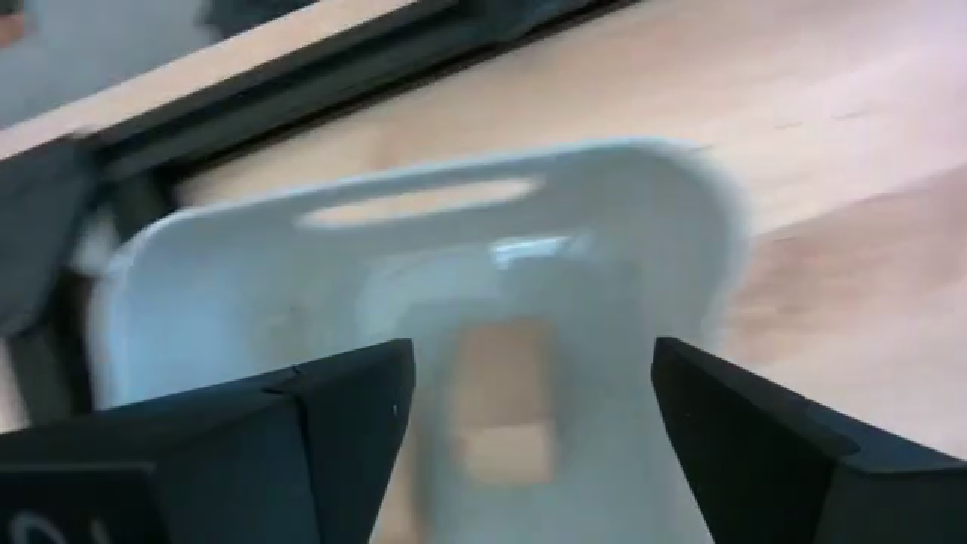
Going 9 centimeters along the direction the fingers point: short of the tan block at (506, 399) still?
no
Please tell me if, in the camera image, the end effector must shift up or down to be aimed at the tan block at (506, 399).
down
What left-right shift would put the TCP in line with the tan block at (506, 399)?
left 0.4 centimeters
